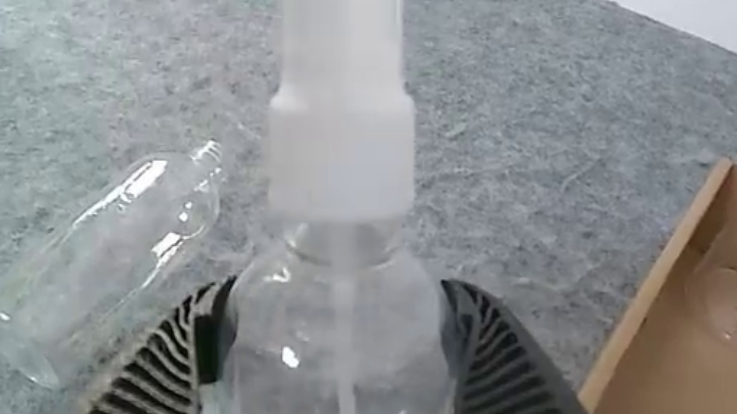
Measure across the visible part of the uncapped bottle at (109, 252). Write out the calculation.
Physical span ≈ 12.6 cm
Opposite edges: (6, 356), (219, 144)
Apparent span = √((219 - 6)² + (356 - 144)²) = 301 px
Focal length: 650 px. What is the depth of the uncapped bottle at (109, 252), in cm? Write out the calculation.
Depth = focal length × physical span / apparent span = 650 × 12.6 / 301 = 27.2 cm
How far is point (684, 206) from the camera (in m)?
0.312
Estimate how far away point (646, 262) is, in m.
0.286
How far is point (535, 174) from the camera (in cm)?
31.9
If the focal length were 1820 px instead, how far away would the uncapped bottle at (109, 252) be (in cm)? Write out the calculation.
Depth = focal length × physical span / apparent span = 1820 × 12.6 / 301 = 76.2 cm
